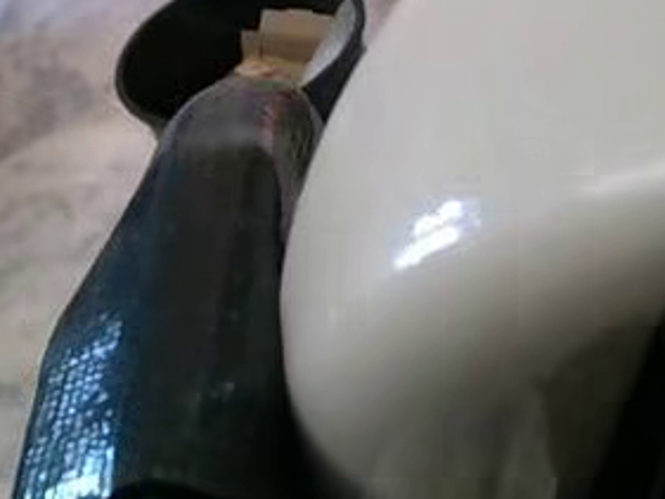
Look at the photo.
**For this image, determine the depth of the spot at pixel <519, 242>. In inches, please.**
About 2.6 in from the camera.

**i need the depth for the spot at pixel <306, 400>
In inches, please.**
It's about 2.7 in away.

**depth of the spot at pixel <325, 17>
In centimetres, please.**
108.1 cm from the camera.

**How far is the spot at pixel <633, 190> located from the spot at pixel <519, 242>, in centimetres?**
It's about 0.8 cm.

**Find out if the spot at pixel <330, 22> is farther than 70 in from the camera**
No.

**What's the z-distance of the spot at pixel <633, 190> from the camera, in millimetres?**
The depth is 63 mm.

